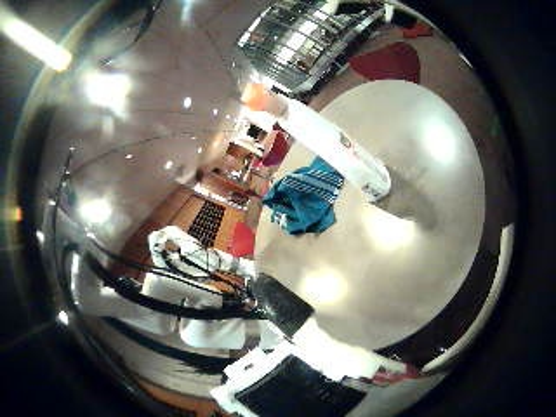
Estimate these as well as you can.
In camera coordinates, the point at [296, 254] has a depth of 15.0in.
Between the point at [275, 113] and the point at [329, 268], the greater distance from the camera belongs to the point at [329, 268].
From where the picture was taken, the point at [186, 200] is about 144.7in away.
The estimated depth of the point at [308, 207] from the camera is 14.2in.
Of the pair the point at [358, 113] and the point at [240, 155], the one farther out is the point at [240, 155].
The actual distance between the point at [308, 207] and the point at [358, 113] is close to 14.3in.
